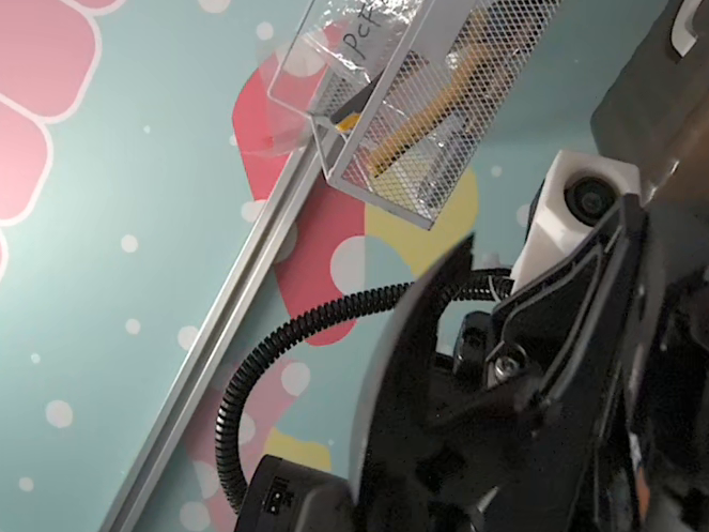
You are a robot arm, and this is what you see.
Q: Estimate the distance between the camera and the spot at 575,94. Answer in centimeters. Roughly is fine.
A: 60 centimetres.
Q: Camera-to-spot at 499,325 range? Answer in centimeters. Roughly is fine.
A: 22 centimetres.
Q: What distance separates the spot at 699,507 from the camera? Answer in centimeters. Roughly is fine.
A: 11 centimetres.
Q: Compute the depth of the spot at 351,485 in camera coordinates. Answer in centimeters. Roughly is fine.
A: 11 centimetres.
